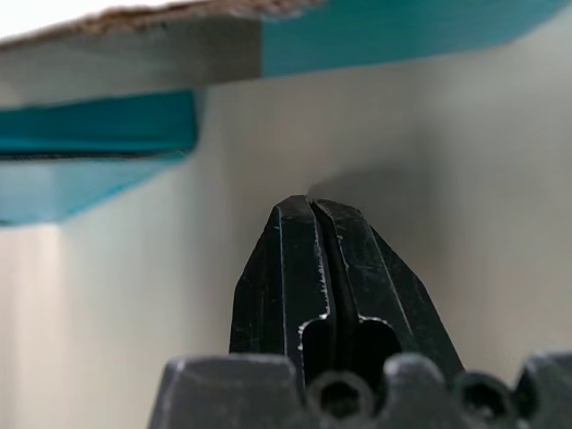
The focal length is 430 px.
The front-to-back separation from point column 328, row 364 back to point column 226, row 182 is fifty-six millimetres.
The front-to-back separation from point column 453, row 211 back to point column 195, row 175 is forty-seven millimetres.
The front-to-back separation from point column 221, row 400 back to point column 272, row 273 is twenty-one millimetres.
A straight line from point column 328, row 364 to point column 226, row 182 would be sixty-eight millimetres long.
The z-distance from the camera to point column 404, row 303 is sixty-five millimetres.
